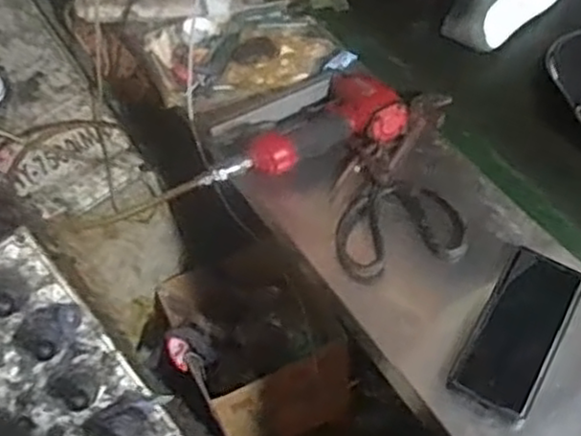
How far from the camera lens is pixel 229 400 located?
4.226 feet

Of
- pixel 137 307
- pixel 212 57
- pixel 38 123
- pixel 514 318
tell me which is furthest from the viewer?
pixel 137 307

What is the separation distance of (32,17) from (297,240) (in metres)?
0.67

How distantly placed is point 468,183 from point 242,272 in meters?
0.74

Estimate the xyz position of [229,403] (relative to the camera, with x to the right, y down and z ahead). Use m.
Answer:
(-0.104, 0.322, 1.297)

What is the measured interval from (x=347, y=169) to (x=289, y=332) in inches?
28.10

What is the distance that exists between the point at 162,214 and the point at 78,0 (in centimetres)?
36.4

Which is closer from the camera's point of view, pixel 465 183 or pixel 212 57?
pixel 465 183

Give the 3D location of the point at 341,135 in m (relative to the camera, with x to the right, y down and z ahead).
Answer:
(0.059, -0.095, 0.844)

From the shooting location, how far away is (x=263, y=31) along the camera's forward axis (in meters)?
0.97

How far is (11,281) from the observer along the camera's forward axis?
85.5 cm

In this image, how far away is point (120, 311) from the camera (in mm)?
1414

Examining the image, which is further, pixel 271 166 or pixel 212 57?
pixel 212 57

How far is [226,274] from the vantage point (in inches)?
58.62

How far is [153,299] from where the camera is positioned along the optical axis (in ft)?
4.79

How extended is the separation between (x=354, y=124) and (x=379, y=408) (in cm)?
86.4

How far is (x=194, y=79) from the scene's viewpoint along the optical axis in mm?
947

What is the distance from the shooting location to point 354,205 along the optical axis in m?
0.80

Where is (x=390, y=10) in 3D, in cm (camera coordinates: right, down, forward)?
(14.2, -29.6, 103.1)

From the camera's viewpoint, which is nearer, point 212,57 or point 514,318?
point 514,318

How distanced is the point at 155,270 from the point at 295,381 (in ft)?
1.27

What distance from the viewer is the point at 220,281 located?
1499 millimetres

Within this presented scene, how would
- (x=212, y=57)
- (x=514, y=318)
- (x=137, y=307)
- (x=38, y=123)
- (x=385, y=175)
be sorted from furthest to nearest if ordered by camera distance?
(x=137, y=307) → (x=38, y=123) → (x=212, y=57) → (x=385, y=175) → (x=514, y=318)
